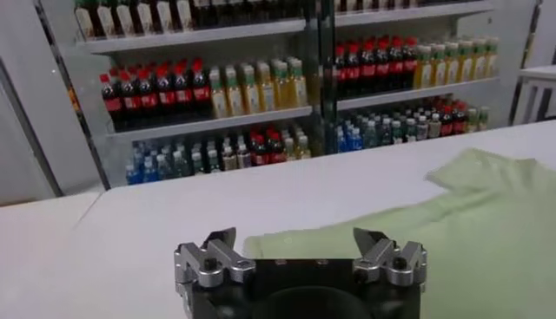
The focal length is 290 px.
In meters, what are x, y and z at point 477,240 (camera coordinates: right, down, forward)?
(0.255, 0.098, 0.363)

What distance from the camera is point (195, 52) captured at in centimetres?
140.9

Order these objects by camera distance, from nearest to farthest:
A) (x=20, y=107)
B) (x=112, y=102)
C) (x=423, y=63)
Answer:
(x=112, y=102) → (x=423, y=63) → (x=20, y=107)

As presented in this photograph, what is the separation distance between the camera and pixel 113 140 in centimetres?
122.1

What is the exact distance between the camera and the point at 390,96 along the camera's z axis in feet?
4.430

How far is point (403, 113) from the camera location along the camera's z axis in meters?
1.583

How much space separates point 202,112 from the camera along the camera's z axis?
126.7 centimetres

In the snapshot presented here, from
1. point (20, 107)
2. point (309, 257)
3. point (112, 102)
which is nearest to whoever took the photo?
point (309, 257)

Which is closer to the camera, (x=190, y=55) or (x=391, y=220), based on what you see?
(x=391, y=220)

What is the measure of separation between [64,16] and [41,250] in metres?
1.008

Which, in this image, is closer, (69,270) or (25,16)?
(69,270)

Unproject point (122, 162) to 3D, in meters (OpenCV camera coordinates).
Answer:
(-0.720, -0.007, 1.314)

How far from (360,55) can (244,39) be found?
0.573 m

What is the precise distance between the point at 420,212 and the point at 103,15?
1.249 m

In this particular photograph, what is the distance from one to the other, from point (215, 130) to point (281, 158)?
40.1cm

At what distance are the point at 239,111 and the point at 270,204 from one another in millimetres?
867

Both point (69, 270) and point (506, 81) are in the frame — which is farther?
point (506, 81)

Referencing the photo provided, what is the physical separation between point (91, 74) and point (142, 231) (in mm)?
1020

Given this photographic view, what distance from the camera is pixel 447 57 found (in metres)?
1.369

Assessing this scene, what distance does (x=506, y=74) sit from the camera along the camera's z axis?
1419 mm

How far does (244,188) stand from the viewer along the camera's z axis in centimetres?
53.3

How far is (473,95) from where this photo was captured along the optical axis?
1.665m

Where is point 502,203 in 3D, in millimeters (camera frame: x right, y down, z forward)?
(338, 59, 428)
